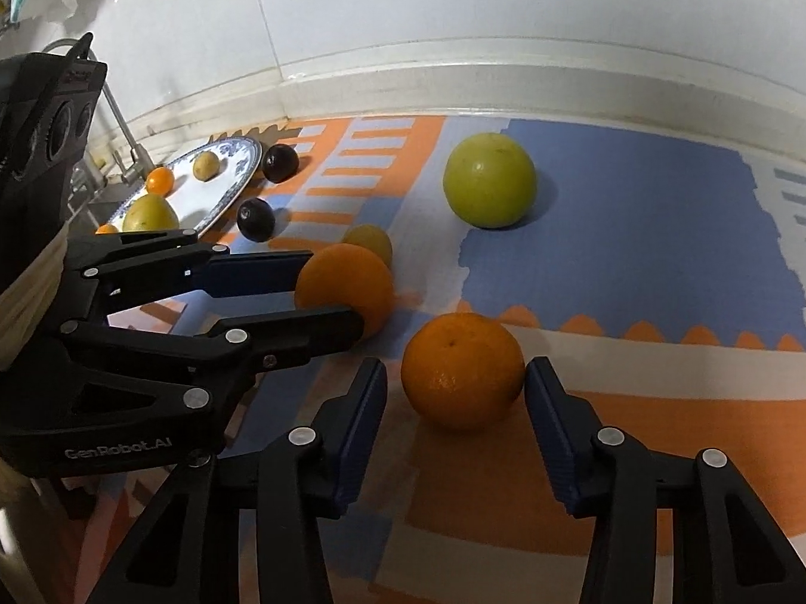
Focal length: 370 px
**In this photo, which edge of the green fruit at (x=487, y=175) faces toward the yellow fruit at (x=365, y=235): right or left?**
left

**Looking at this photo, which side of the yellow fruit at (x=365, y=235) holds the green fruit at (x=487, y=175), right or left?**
right

